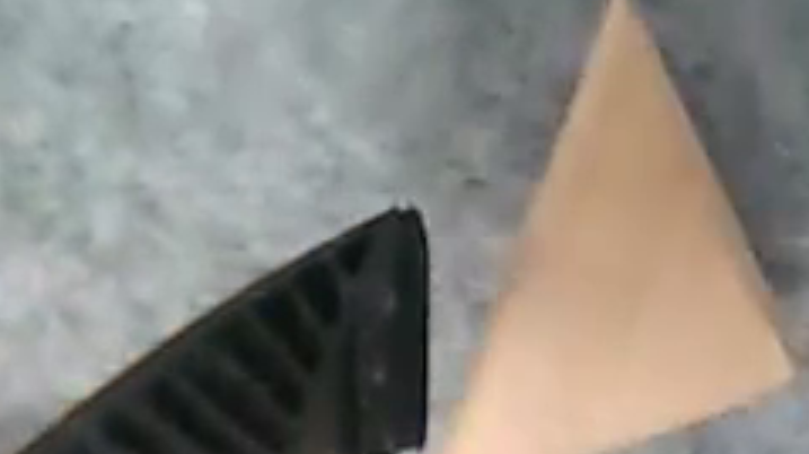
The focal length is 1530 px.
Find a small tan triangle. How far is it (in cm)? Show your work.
Position in the image: (627, 333)
Edges: (516, 251), (786, 353)
Apparent span = √((786 − 516)² + (353 − 251)²) = 289 px
Physical span ≈ 2.3 cm
Distance = focal length × physical span / apparent span = 1530 × 2.3 / 289 = 12.2 cm
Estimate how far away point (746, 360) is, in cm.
12.4
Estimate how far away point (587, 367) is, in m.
0.12
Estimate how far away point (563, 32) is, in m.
0.13
